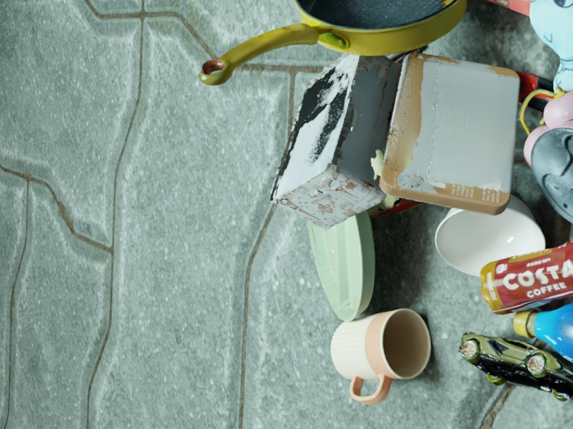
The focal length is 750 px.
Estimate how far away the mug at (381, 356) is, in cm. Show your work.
Edge pixels: (330, 356), (430, 356)
Real size ~ 12.6 cm
Apparent size = 430 - 330 = 100 px
Depth = focal length * real size / apparent size = 750 * 12.6 / 100 = 94.5 cm
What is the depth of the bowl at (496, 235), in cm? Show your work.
Edge pixels: (438, 253), (533, 215)
Real size ~ 11.3 cm
Apparent size = sqrt((533 - 438)**2 + (253 - 215)**2) = 102 px
Depth = focal length * real size / apparent size = 750 * 11.3 / 102 = 83.1 cm
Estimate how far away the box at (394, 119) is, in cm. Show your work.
Edge pixels: (285, 147), (514, 145)
Real size ~ 24.6 cm
Apparent size = sqrt((514 - 285)**2 + (147 - 145)**2) = 229 px
Depth = focal length * real size / apparent size = 750 * 24.6 / 229 = 80.6 cm
